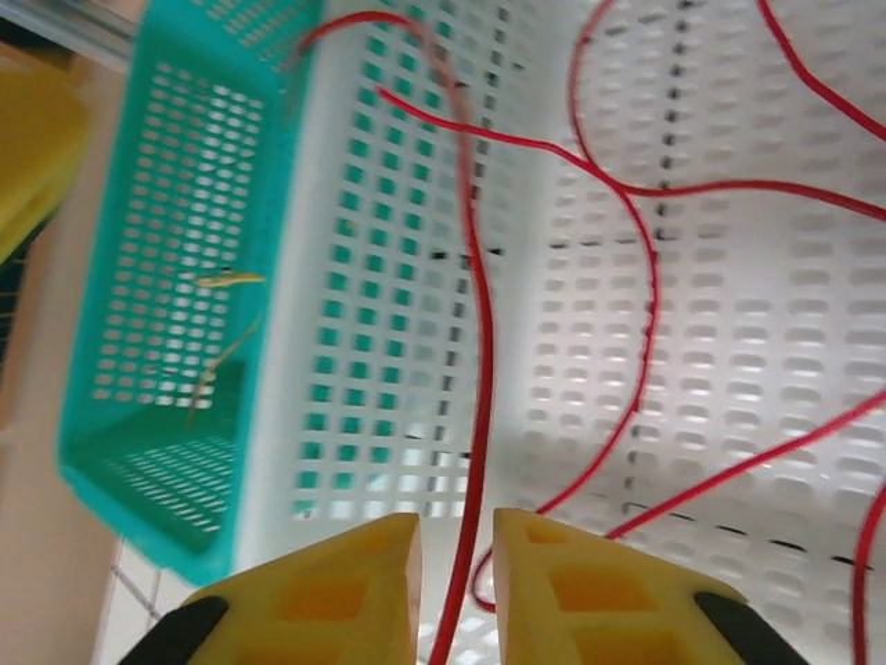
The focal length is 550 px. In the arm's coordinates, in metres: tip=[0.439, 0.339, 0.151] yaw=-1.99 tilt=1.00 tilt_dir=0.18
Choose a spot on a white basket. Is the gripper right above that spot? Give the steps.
White basket: pixel (770, 342)
Going straight down, the gripper lands at: (706, 521)
Gap right in the image ~ 0.030 m
Gap up in the image ~ 0.056 m
Image right, in the arm's axes = (cos(yaw), sin(yaw)) = (cos(-1.99), sin(-1.99)) = (-0.407, -0.913)
Image up, in the arm's axes = (-sin(yaw), cos(yaw)) = (0.913, -0.407)
Move = gap right * image right + gap up * image up = 0.030 * (-0.407, -0.913) + 0.056 * (0.913, -0.407) = (0.039, -0.050) m
Target = tip + move = (0.439, 0.339) + (0.039, -0.050) = (0.478, 0.289) m
Length of the move = sqrt(0.039**2 + (-0.050)**2) = 0.063 m
Lined up (within 0.02 m)? 0.063 >= 0.02, so no
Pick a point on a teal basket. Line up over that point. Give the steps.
Teal basket: pixel (198, 180)
Going straight down, the gripper lands at: (706, 521)
Gap right in the image ~ -0.312 m
Gap up in the image ~ 0.251 m
Image right, in the arm's axes = (cos(yaw), sin(yaw)) = (cos(-1.99), sin(-1.99)) = (-0.407, -0.913)
Image up, in the arm's axes = (-sin(yaw), cos(yaw)) = (0.913, -0.407)
Move = gap right * image right + gap up * image up = -0.312 * (-0.407, -0.913) + 0.251 * (0.913, -0.407) = (0.356, 0.183) m
Target = tip + move = (0.439, 0.339) + (0.356, 0.183) = (0.795, 0.522) m
Length of the move = sqrt(0.356**2 + 0.183**2) = 0.400 m
Lined up already (within 0.02 m)? 0.400 >= 0.02, so no
